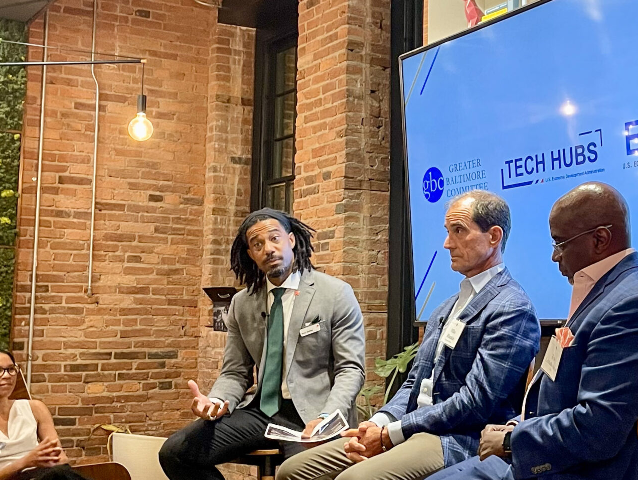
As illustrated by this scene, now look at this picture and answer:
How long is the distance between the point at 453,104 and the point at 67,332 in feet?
12.7

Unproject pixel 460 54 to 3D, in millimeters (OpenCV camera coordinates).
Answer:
(574, -744, 4104)

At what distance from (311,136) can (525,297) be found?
3403 millimetres

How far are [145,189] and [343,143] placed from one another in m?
2.19

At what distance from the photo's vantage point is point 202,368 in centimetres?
738

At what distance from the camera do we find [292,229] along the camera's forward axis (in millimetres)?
3952

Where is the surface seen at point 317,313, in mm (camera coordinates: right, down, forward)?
(-5, 272, 3767)

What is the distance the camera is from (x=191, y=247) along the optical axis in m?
7.51

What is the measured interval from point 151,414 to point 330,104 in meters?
2.75

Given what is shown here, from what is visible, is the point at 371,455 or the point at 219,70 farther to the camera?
the point at 219,70

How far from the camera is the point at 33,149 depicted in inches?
280

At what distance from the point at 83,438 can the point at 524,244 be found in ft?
14.0

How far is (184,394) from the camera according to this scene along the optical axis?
7.38 meters

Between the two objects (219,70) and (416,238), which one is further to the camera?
(219,70)

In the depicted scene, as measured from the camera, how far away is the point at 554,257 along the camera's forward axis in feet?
7.53

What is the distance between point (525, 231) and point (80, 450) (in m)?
4.32

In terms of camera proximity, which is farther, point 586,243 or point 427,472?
point 427,472

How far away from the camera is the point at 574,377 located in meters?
2.23

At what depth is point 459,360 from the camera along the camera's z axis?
2814mm

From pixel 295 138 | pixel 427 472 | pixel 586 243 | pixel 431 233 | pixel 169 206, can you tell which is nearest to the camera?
pixel 586 243

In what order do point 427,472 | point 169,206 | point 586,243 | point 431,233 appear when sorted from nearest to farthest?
point 586,243 → point 427,472 → point 431,233 → point 169,206

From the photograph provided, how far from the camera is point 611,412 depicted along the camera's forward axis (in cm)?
204

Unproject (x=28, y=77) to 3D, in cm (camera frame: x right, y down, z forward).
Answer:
(-195, -109, 715)
